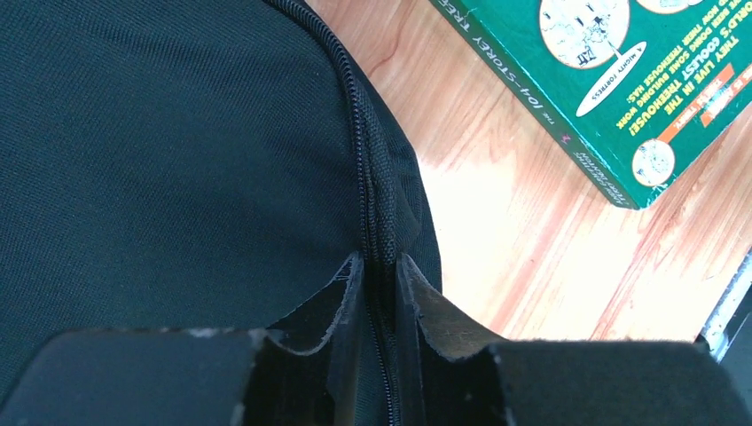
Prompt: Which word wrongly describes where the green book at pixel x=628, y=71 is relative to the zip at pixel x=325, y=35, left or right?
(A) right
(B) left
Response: B

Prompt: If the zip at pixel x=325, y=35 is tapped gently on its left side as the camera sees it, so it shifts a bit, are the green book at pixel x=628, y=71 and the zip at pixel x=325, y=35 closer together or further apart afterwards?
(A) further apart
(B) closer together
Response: B

